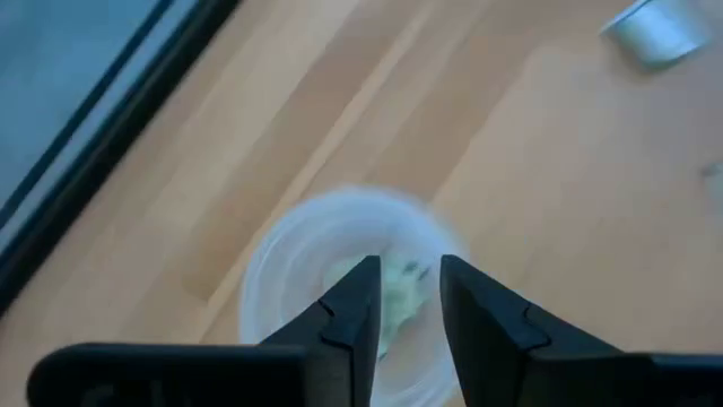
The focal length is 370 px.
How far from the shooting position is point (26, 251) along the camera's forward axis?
294 millimetres

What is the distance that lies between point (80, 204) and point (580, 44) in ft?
1.35

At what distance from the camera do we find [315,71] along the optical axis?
0.970 feet

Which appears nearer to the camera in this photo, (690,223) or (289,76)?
(690,223)

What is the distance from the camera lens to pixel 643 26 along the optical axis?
0.25 meters

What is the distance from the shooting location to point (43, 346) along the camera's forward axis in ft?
0.91

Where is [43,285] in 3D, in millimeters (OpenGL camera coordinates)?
(-259, -63, -292)

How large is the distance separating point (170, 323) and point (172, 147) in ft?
0.46

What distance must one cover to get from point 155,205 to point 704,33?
1.366 ft

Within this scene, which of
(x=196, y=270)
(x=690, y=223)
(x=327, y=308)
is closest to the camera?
(x=327, y=308)

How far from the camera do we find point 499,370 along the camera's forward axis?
2.60 inches

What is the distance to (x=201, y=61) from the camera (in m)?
0.32

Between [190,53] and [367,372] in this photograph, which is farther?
[190,53]

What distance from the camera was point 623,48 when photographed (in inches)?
9.97

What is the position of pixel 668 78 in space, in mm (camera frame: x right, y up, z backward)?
(203, 86, -243)

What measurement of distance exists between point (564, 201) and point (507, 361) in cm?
20.4

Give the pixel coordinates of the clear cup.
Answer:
(296,269)

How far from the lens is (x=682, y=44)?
0.25 meters
